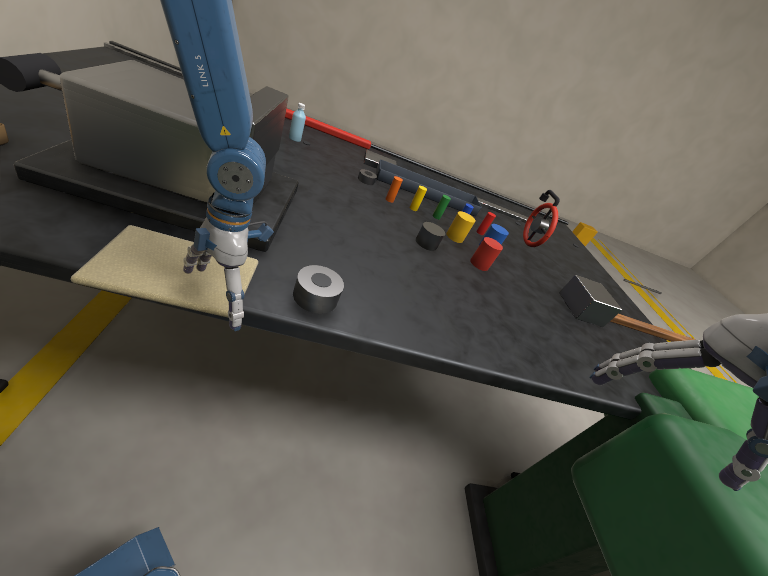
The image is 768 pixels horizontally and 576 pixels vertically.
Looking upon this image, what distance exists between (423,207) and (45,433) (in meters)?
1.48

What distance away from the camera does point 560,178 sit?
499.3 cm

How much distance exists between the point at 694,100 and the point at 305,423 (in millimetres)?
6037

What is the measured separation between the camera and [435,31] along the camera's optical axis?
3897 millimetres

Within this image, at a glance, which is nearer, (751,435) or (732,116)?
(751,435)

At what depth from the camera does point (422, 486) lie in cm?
136.3

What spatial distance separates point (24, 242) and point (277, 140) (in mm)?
559

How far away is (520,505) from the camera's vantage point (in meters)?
1.17

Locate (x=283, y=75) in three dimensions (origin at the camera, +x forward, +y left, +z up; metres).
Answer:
(4.168, 1.245, 2.631)

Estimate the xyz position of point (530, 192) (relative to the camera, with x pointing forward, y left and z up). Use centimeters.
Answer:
(512.9, -223.3, 145.5)

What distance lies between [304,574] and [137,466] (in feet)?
2.06

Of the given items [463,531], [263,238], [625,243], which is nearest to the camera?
[263,238]

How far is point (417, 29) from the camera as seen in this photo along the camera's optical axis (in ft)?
12.75

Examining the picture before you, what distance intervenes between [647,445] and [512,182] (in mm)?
4852

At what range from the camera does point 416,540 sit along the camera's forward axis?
3.970 feet

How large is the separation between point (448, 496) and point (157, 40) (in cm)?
368.7

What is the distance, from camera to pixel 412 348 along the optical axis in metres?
0.74

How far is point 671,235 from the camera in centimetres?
560.6

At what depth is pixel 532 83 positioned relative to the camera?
4226 mm

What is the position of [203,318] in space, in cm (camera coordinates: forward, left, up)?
(157.0, 84.2, -14.2)

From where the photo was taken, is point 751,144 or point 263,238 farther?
point 751,144

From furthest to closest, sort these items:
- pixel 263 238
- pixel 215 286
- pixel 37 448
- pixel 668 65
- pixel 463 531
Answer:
pixel 668 65 > pixel 463 531 > pixel 37 448 > pixel 215 286 > pixel 263 238

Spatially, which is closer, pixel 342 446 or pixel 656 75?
pixel 342 446
